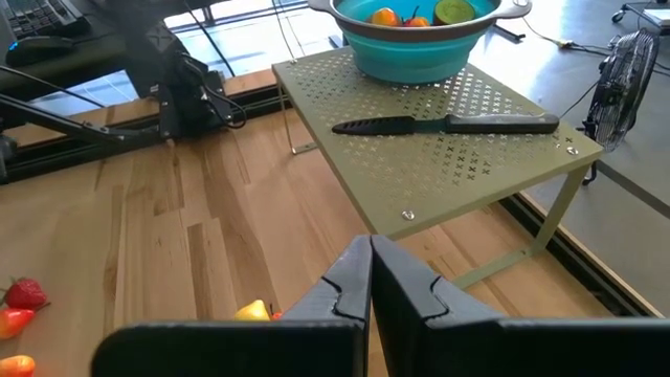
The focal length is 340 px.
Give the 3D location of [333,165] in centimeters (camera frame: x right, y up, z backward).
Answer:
(-0.8, 2.0, -31.3)

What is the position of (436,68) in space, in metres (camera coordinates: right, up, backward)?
(0.103, 0.130, -0.368)

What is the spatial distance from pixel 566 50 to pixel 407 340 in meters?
3.245

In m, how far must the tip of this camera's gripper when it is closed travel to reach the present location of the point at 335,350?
0.077

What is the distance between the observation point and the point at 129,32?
1.583ft

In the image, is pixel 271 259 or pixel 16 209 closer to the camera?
pixel 271 259

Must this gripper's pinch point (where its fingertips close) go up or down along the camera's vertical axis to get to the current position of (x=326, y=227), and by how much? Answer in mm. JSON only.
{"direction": "down", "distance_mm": 34}

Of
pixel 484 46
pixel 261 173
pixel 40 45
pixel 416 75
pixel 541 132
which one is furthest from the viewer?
pixel 484 46

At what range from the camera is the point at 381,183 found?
0.291m

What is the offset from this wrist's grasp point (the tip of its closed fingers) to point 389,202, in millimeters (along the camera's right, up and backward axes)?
(29, 7, -166)

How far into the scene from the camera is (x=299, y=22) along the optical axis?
326.0 cm

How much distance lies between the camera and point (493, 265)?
39.7 centimetres

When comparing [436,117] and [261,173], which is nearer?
[436,117]

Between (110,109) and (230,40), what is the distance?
269.4 centimetres

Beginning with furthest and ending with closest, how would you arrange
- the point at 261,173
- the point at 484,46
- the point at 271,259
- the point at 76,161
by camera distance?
1. the point at 484,46
2. the point at 76,161
3. the point at 261,173
4. the point at 271,259

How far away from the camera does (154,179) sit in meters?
0.536

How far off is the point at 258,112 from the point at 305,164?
0.186 metres

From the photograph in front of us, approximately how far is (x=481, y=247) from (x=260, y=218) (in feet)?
0.952

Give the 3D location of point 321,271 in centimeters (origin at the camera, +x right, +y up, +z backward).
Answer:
(-2.4, -10.0, -40.3)

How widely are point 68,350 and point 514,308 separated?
47.3cm

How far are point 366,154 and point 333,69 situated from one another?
6.83 inches

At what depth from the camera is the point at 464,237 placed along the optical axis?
42.8cm

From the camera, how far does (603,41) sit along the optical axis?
2668mm

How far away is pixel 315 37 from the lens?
9.764ft

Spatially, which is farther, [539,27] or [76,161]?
[539,27]

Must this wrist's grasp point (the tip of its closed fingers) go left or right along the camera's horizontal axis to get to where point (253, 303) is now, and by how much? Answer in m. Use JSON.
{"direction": "left", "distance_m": 0.103}

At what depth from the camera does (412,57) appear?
34.7 centimetres
